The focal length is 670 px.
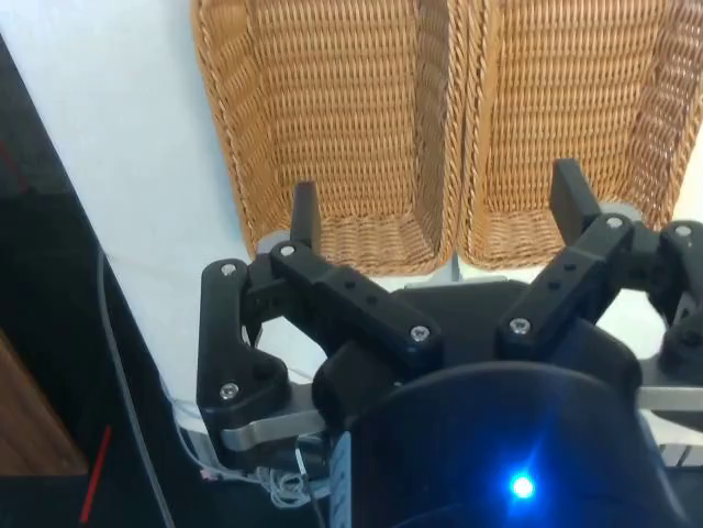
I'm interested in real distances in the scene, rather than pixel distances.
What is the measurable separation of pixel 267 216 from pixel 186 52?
0.162 meters

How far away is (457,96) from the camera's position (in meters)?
0.519

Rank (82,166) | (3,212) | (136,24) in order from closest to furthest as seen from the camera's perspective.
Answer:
1. (136,24)
2. (82,166)
3. (3,212)

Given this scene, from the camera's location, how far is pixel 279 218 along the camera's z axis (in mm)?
665

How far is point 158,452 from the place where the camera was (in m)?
1.088

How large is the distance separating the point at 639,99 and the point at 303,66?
288mm

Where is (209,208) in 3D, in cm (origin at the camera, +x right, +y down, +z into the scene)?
(-14.7, -6.9, 68.2)

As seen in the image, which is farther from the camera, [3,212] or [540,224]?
[3,212]

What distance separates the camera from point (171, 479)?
3.529 ft

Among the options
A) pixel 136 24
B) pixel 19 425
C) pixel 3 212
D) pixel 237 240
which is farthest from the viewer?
pixel 3 212

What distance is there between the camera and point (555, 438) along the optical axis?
0.106 metres

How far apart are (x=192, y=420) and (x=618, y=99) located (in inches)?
27.17

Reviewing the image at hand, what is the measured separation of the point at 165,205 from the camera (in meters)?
0.679

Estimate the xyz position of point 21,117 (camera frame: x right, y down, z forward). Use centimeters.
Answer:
(-65.8, -31.4, 133.5)

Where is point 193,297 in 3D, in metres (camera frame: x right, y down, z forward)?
(-0.186, 0.025, 0.777)

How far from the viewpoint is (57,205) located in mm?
1388

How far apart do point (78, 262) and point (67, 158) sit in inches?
28.72

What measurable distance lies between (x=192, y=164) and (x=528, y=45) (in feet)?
1.057

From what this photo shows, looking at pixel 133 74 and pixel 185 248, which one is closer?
pixel 133 74

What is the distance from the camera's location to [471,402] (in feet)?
0.370

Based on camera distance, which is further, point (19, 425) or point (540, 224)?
point (19, 425)

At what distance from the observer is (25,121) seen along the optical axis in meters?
1.341

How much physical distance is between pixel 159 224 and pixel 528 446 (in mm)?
641
